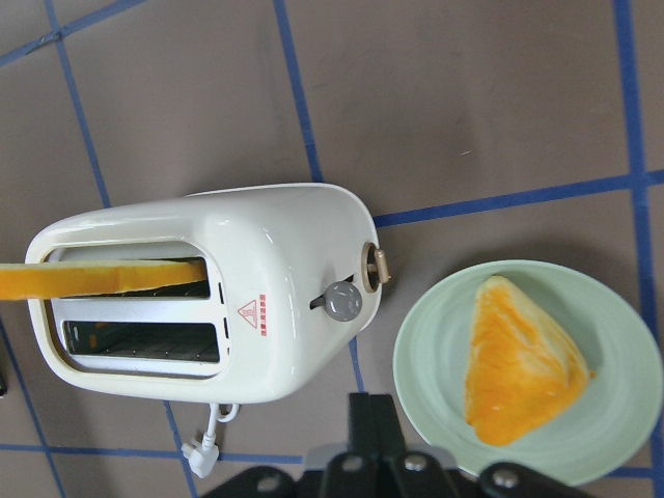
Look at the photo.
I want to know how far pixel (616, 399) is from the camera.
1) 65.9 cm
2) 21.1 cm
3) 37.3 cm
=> 3)
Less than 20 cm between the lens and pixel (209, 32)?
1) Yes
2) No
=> 2)
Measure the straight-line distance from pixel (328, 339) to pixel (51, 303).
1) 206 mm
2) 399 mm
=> 1)
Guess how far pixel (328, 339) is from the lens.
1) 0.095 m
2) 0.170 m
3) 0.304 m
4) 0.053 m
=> 3)
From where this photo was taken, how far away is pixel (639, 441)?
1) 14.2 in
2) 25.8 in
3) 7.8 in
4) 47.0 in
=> 1)
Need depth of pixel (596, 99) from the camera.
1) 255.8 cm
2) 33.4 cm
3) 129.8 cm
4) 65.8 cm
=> 2)
